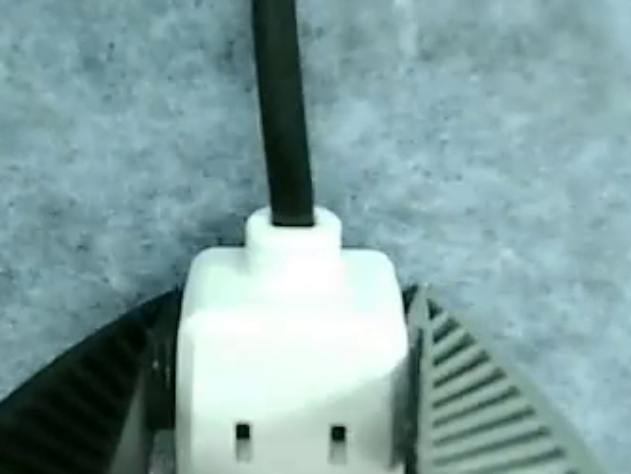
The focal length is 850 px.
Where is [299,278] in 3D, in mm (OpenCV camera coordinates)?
(-2, 5, 109)

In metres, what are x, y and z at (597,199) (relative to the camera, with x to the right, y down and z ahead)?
(0.041, -0.006, 0.128)

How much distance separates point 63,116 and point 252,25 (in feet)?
0.097

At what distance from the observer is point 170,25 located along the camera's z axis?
0.364 feet

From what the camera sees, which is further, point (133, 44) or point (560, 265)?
point (560, 265)

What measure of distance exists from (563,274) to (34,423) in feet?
0.264

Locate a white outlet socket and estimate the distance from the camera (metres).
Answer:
(289,389), 0.110 metres

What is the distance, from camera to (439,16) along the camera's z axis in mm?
115

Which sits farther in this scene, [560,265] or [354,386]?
[560,265]

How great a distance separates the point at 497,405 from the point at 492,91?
0.141 feet

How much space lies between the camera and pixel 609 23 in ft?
0.378

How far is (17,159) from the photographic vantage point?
12.0cm

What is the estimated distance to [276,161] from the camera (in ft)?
0.350

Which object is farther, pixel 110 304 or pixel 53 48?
pixel 110 304

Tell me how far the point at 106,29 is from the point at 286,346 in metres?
0.048

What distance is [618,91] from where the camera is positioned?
0.394ft

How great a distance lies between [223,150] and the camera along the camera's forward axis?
0.394 feet

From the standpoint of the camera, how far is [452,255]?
13.3 centimetres
